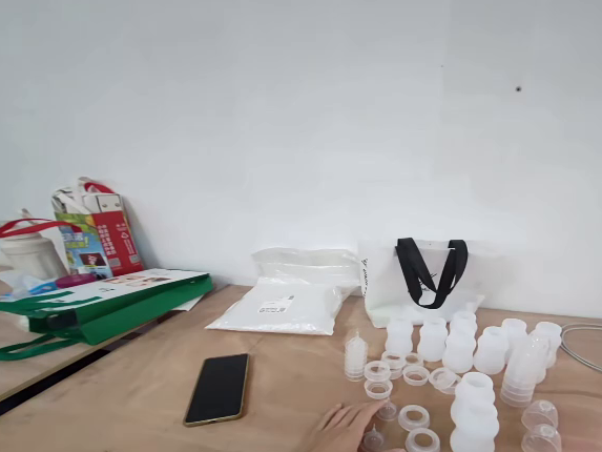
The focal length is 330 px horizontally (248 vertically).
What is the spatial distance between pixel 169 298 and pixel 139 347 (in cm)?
17.5

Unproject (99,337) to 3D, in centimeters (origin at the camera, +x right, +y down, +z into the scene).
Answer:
(-39.7, 30.1, 73.0)

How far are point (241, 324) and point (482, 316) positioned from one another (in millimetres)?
556

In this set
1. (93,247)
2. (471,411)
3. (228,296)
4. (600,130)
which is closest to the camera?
(471,411)

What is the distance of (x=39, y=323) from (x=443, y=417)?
896mm

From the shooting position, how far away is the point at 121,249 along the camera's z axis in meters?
1.008

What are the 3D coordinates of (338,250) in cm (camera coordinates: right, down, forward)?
(9.4, 8.0, 81.1)

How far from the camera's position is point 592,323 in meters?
0.589

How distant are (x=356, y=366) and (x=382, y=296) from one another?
0.669 feet

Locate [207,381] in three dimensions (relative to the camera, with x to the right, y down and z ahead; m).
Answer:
(-0.153, 0.339, 0.545)

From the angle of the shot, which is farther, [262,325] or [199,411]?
[262,325]

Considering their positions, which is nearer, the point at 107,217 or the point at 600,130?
the point at 600,130

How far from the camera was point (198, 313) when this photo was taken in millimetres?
832

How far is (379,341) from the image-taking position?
0.616 m

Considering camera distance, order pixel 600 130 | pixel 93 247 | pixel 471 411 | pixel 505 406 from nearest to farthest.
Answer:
pixel 471 411
pixel 505 406
pixel 600 130
pixel 93 247

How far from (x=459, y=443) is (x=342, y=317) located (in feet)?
1.396

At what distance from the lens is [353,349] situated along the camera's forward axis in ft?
1.674

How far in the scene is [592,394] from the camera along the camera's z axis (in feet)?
1.293

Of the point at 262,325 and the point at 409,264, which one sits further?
the point at 262,325

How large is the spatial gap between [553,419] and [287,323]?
494mm

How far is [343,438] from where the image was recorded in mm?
351

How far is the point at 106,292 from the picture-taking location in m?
0.808

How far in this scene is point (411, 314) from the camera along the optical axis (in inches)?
25.95
